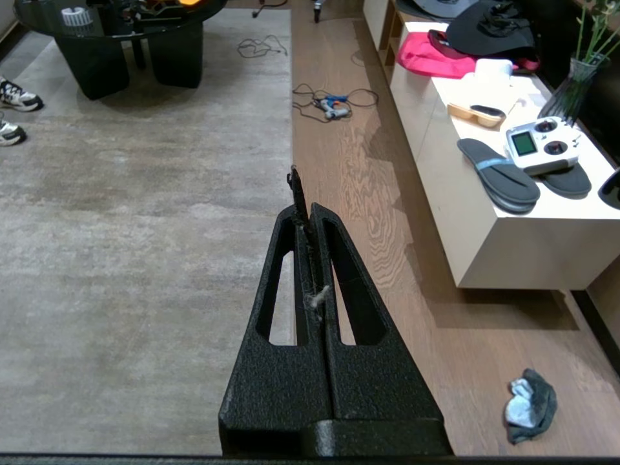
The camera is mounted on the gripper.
Comparing the spot at (421,47) with the spot at (565,394), the object at greater depth is the spot at (421,47).
Looking through the camera, the spot at (451,283) is about 4.6 feet away.
Of the spot at (475,197) and the spot at (210,99), the one with the larger depth is the spot at (210,99).
